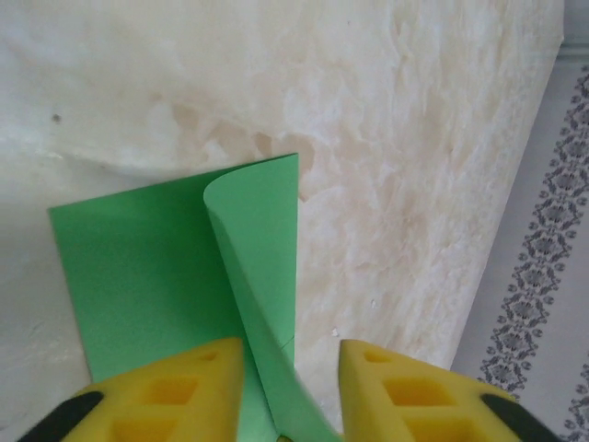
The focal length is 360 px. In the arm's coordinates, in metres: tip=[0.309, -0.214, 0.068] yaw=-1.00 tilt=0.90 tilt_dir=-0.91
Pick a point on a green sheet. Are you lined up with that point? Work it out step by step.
Green sheet: pixel (180, 264)
Going straight down, the gripper lands at: (171, 287)
Error right in the picture ≈ 0.004 m
Error up in the picture ≈ 0.007 m
Picture right, in the arm's axes = (cos(yaw), sin(yaw)) = (cos(-1.00), sin(-1.00)) = (0.540, -0.841)
Picture up, in the arm's axes = (-sin(yaw), cos(yaw)) = (0.841, 0.540)
Move = error right × picture right + error up × picture up = 0.004 × (0.540, -0.841) + 0.007 × (0.841, 0.540) = (0.008, 0.000) m
Target = tip + move = (0.309, -0.214) + (0.008, 0.000) = (0.317, -0.214) m
Length of the move = √(0.008² + 0.000²) = 0.008 m
Lined up (within 0.02 m)? 0.008 < 0.02, so yes
